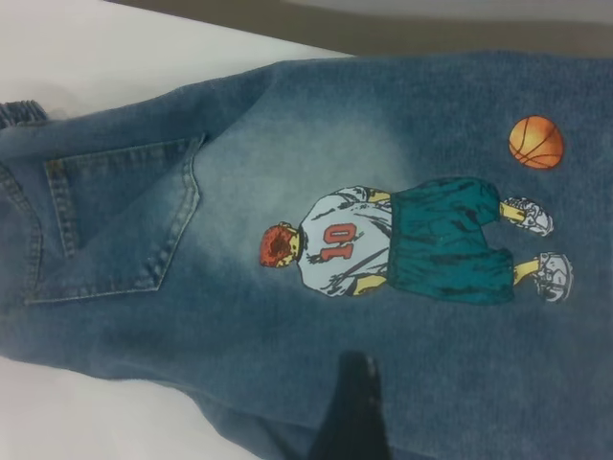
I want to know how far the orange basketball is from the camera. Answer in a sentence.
In camera coordinates, the orange basketball has a depth of 28.4 cm.

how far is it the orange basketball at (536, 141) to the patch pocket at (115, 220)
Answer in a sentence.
From the orange basketball to the patch pocket it is 23.8 cm.

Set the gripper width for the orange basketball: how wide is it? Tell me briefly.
The estimated width of the orange basketball is 2.5 cm.

